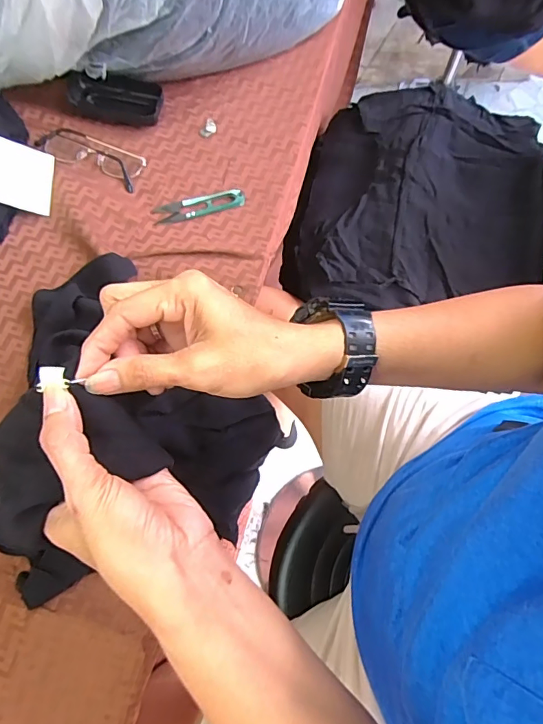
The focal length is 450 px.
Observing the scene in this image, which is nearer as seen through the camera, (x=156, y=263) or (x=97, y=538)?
(x=97, y=538)

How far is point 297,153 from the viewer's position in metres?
0.532

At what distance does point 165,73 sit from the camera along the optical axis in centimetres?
52.6

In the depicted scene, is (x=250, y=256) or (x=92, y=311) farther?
(x=250, y=256)

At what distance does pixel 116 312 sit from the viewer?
25.0 cm

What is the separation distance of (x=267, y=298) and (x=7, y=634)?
44.0 centimetres

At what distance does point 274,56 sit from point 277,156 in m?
0.151

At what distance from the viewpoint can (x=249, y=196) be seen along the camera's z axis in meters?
0.512

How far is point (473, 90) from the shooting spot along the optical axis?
137.7 centimetres

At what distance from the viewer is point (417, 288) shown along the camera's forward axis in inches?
21.84

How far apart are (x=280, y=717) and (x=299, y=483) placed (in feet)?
2.705

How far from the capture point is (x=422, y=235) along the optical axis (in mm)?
586

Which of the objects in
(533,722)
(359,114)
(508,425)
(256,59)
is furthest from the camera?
(359,114)

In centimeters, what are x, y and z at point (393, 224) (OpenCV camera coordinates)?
(15.9, -18.0, 58.7)

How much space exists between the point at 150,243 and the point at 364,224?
0.282 meters

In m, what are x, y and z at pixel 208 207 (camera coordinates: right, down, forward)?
(-0.070, -0.173, 0.503)

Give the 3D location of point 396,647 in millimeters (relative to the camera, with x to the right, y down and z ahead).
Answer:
(101, 232, 365)

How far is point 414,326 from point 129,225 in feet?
1.113

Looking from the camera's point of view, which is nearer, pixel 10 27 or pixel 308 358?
pixel 308 358

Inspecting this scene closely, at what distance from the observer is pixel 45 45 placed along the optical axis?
1.444ft

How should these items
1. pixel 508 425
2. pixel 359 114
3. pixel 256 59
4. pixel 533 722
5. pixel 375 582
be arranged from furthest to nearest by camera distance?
pixel 359 114 > pixel 256 59 > pixel 508 425 > pixel 375 582 > pixel 533 722

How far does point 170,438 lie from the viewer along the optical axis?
396mm

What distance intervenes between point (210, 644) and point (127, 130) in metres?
0.543
